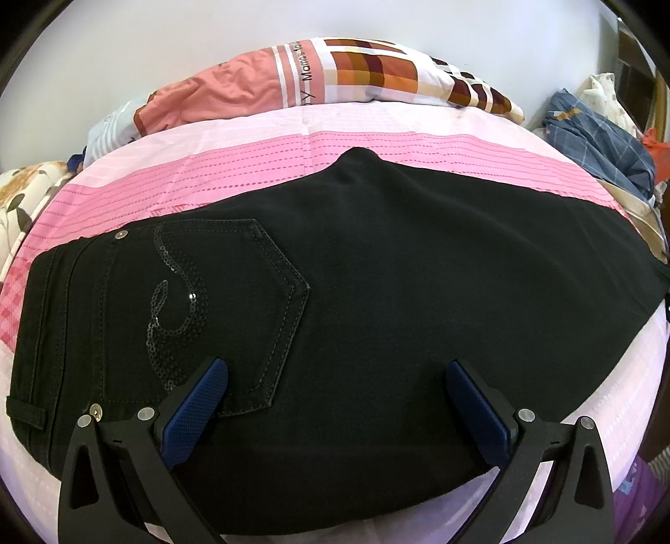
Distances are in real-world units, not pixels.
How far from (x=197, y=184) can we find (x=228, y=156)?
0.061m

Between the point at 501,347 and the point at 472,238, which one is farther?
the point at 472,238

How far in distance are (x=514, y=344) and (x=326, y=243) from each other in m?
0.120

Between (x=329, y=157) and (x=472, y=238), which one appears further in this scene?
(x=329, y=157)

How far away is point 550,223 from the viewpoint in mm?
173

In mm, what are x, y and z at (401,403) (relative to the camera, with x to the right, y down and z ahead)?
(27, 50, 97)

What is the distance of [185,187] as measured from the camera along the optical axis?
0.721 feet

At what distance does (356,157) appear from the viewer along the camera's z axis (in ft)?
0.630

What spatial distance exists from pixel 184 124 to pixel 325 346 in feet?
1.554

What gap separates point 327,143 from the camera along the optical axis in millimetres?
266

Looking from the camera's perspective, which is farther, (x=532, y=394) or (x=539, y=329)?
(x=539, y=329)

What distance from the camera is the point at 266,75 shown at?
0.319m

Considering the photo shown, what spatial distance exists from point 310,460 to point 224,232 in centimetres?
12.7

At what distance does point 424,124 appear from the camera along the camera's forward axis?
12.99 inches

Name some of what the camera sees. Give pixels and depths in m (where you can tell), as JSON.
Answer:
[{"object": "blue plaid garment", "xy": [595, 134]}, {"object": "pink-and-pale striped sheet", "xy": [260, 168], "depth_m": 0.233}, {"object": "sequinned back pocket", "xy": [237, 314], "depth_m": 0.116}, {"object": "checked orange-and-white quilt", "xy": [377, 71], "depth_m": 0.344}]

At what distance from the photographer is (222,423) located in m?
0.088

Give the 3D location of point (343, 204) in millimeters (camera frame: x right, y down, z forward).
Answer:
(5, -51, 163)

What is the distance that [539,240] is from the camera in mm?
158
